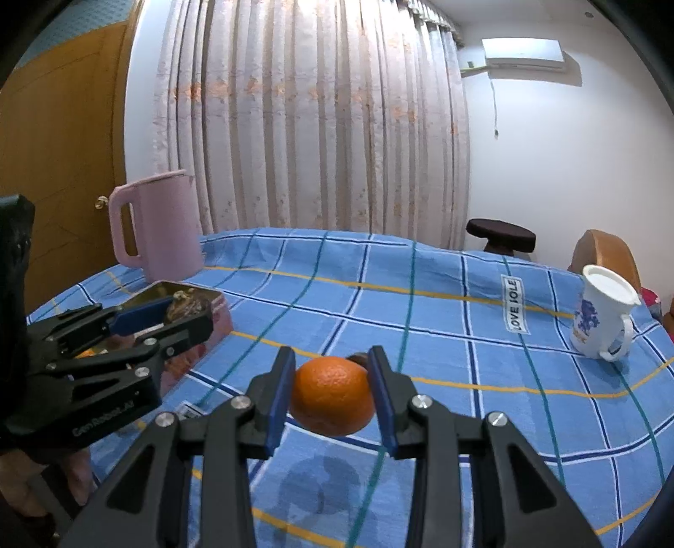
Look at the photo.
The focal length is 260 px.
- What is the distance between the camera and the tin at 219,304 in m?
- The camera is 0.277 meters from the tin at 219,304.
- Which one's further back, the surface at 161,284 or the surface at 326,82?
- My answer is the surface at 326,82.
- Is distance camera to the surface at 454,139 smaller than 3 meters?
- Yes
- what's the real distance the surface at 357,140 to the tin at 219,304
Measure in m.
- It's about 1.330 meters.
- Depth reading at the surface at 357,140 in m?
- Close to 1.266 meters.
